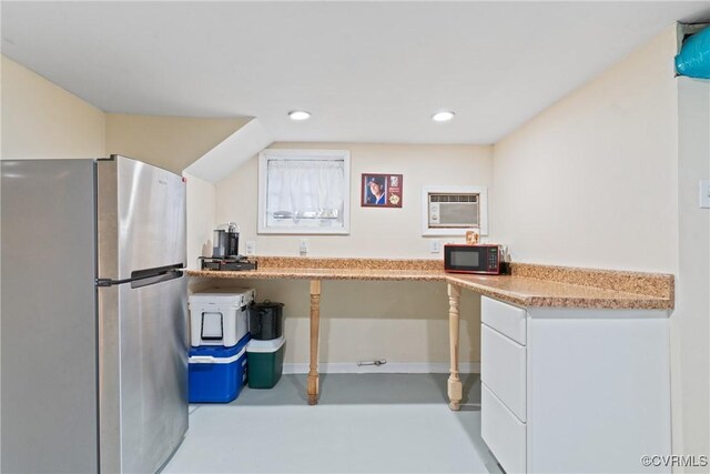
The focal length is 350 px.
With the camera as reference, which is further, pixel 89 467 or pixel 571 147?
pixel 571 147

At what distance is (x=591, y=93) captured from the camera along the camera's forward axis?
184 cm

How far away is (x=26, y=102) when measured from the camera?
1.78 metres

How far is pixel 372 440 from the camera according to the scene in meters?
2.02

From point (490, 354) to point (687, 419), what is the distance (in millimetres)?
742

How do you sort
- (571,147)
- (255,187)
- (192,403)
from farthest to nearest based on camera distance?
(255,187) → (192,403) → (571,147)

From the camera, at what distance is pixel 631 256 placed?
5.20 ft

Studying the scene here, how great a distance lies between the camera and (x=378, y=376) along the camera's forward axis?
117 inches

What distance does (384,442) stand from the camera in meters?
2.00

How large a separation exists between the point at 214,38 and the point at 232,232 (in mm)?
1544

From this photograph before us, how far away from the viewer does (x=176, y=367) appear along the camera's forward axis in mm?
1850

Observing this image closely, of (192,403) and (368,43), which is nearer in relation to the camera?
(368,43)

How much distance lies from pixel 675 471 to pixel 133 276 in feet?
7.80

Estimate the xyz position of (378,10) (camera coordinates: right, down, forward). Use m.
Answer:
(0.09, -0.85, 1.30)

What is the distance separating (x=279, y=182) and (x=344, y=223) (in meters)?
0.69

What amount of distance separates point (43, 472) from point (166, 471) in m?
0.51

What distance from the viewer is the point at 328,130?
272cm

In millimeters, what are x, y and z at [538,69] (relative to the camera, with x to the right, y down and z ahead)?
(922, -842, 1737)

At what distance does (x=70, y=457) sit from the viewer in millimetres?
1408

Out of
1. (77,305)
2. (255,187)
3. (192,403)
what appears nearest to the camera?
(77,305)

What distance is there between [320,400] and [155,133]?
225 cm

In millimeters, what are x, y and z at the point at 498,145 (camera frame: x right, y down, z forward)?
(1245, -788, 2996)

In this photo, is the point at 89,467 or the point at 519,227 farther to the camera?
the point at 519,227
